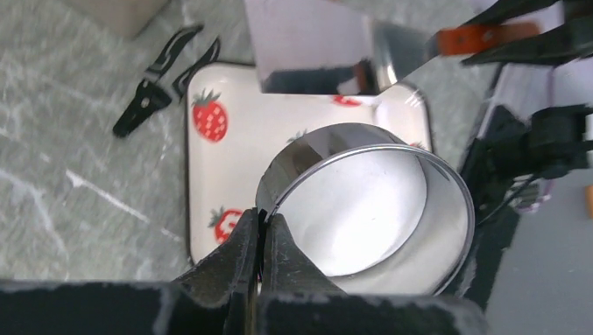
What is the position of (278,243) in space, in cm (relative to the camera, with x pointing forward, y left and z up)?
(10.6, 0.5, -2.1)

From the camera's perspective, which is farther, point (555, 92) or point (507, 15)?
point (555, 92)

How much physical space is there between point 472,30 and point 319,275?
322 mm

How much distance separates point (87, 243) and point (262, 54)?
0.296 m

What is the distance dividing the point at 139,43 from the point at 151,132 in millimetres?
110

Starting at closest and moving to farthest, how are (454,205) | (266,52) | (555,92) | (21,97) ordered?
(454,205)
(266,52)
(21,97)
(555,92)

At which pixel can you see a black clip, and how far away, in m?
(147,101), 0.425 m

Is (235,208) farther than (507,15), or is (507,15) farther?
(235,208)

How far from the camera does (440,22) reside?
2.114ft

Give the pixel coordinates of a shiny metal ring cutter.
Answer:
[363, 209]

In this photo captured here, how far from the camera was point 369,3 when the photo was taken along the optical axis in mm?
593

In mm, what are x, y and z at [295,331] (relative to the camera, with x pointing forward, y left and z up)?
(31, 0, -14)

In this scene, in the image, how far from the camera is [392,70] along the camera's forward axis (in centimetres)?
33.2

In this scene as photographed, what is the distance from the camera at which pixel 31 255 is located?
359mm

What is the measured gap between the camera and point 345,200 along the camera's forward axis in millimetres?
157

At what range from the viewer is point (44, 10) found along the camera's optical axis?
1.348 feet

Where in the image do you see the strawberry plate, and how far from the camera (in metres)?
[219, 165], 0.446 metres

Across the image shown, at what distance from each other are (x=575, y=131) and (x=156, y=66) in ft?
1.711

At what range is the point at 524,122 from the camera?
0.658 m

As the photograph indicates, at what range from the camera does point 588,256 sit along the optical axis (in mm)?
657
